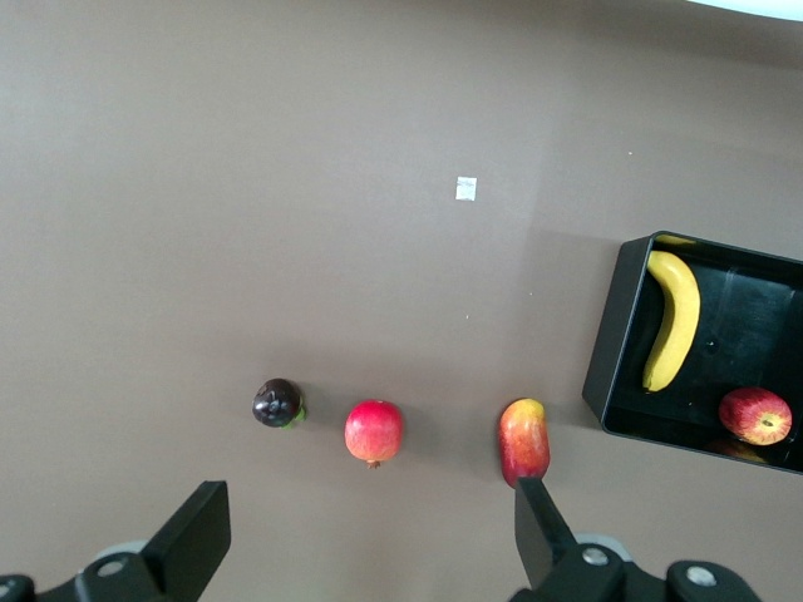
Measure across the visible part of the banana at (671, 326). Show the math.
Actual span: about 16.3 cm
Edge pixels: (669, 382), (675, 256)
Span in pixels = sqrt((675 - 669)^2 + (382 - 256)^2) = 126 px
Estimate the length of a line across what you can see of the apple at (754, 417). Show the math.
Actual span: about 7.0 cm
Edge pixels: (743, 439), (768, 390)
Span in pixels = sqrt((768 - 743)^2 + (439 - 390)^2) = 55 px
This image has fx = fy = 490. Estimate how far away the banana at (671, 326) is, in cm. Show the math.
Depth = focal length * actual span / span in pixels = 490 * 16.3 / 126 = 63.4 cm
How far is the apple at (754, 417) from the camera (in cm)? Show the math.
Depth = focal length * actual span / span in pixels = 490 * 7.0 / 55 = 62.4 cm
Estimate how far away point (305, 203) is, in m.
0.634
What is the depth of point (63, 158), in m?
0.634
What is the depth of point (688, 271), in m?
0.614
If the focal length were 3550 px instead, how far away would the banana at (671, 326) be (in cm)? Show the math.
Depth = focal length * actual span / span in pixels = 3550 * 16.3 / 126 = 459.2 cm
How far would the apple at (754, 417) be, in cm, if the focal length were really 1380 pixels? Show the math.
Depth = focal length * actual span / span in pixels = 1380 * 7.0 / 55 = 175.6 cm
